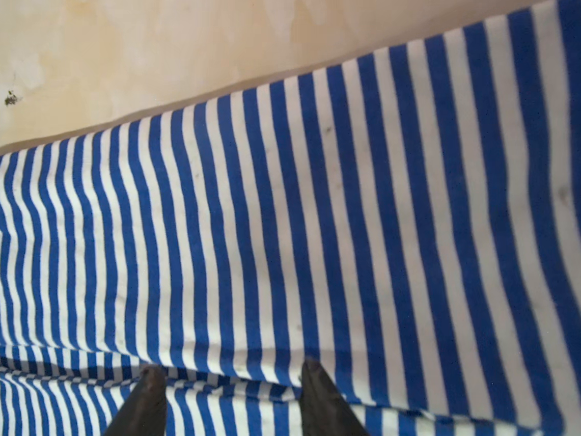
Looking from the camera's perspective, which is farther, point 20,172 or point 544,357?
point 20,172

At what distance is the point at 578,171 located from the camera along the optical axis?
0.339ft

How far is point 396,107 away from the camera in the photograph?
108 mm

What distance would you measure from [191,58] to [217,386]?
117mm

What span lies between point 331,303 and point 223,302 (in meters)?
0.04

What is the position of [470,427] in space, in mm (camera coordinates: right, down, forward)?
(51, 56, 116)

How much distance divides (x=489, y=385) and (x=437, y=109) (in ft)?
0.25

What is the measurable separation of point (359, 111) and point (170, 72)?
0.07 meters

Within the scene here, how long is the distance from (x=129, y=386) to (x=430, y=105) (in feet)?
0.48

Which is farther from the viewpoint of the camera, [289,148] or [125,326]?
[125,326]

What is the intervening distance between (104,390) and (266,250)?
0.09 meters

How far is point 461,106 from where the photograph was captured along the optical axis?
0.10 metres

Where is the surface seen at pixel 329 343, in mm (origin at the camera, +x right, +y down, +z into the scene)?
(11, 38, 121)

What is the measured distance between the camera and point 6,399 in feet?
0.52

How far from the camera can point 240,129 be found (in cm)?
11.6

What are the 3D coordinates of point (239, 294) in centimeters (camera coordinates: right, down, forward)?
(-2.0, 2.5, 12.6)

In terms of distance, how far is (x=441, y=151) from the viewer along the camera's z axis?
0.11 m

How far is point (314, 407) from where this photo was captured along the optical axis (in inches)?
3.29

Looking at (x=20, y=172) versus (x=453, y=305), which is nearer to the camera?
(x=453, y=305)

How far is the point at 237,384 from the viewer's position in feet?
0.43

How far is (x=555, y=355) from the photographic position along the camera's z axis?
0.11m
